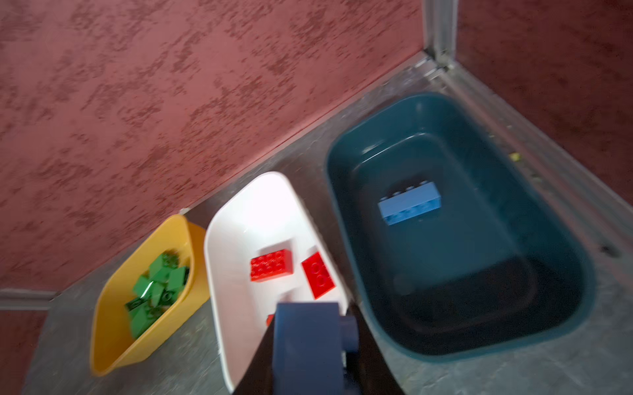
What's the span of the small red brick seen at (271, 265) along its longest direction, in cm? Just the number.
6.5
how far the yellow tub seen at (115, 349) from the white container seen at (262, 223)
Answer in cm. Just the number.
33.4
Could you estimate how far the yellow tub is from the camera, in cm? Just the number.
38.9
